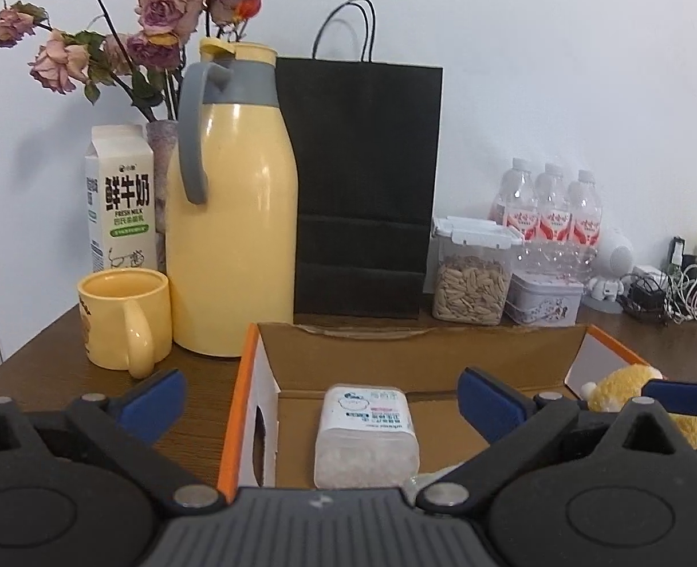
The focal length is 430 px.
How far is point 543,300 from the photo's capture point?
21.90 inches

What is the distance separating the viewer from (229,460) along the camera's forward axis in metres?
0.185

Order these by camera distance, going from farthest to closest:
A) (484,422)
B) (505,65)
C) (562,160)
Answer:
(562,160)
(505,65)
(484,422)

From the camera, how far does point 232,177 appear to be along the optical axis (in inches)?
14.61

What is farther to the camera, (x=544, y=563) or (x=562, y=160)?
(x=562, y=160)

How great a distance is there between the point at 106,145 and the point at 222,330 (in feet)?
0.860

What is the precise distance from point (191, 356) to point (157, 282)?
0.086 meters

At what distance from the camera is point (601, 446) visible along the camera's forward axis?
0.070 meters

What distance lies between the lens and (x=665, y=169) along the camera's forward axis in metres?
0.643

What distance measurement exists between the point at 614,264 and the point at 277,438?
2.023 feet

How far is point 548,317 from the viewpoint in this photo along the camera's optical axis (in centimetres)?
56.4

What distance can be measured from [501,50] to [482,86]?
2.91 inches

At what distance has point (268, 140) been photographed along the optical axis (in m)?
0.389

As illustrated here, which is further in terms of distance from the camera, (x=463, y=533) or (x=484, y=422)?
(x=484, y=422)

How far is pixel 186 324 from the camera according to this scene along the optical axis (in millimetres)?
412

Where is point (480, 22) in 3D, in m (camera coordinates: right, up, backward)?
(0.215, 0.405, -0.560)

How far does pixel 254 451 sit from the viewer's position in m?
0.230

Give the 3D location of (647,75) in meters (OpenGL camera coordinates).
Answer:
(0.571, 0.379, -0.587)

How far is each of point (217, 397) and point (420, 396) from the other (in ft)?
0.598

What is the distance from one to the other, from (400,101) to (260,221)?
24.0cm

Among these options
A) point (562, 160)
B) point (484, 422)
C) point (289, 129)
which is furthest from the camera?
point (562, 160)

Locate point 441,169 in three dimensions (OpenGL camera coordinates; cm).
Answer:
(14.5, 17.4, -63.2)

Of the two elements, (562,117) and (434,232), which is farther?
(562,117)
